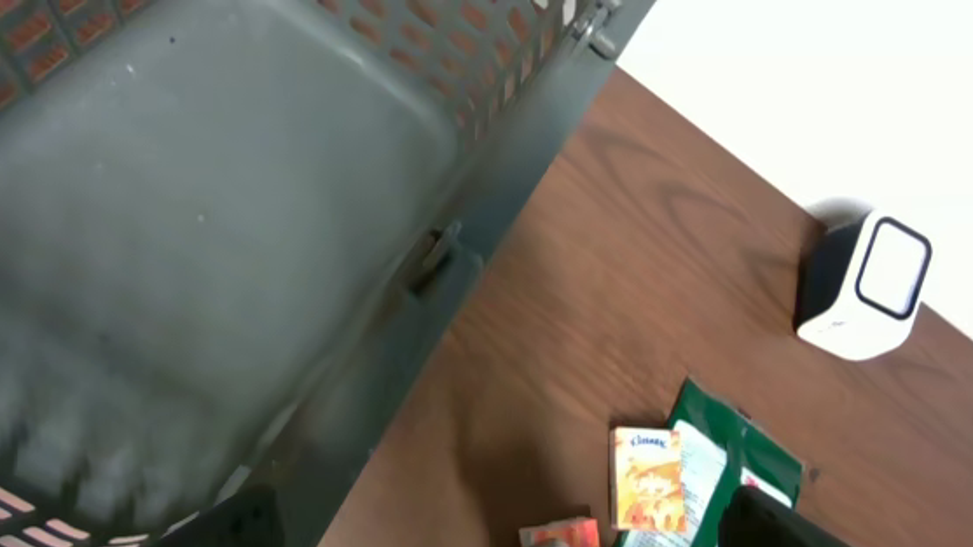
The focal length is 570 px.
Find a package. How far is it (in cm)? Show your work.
Location: (645, 483)
Edges: (648, 429), (648, 530)
Size in pixels = 530 - 429 = 101 px
Physical size ≈ 7.3 cm
Depth = focal length · physical size / size in pixels = 570 · 7.3 / 101 = 41.2 cm
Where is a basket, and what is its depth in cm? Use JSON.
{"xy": [207, 154], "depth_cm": 38.1}
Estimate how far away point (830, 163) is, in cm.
55.8
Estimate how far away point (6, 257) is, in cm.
32.2
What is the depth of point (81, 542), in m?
0.269
